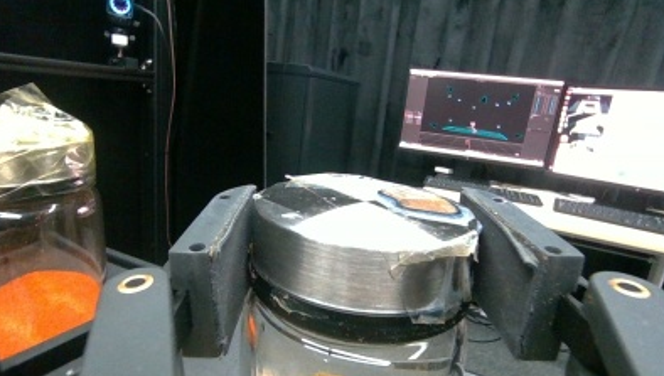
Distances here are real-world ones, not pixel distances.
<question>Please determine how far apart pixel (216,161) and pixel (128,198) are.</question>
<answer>35 cm</answer>
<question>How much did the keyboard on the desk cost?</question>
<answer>The photo doesn't show what the keyboard cost, so I can't tell.</answer>
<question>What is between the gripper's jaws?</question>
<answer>The metal lid of a glass jar.</answer>
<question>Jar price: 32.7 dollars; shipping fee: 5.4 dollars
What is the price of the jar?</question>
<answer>32.7 dollars</answer>
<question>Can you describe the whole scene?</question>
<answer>A dark gripper has its two jaws on either side of a glass jar's silver lid, which has a black and white pattern on top. Another jar with something orange inside stands on the left. Behind them are dark curtains and a desk with two lit screens and keyboards.</answer>
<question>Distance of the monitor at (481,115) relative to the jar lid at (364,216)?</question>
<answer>187 cm</answer>
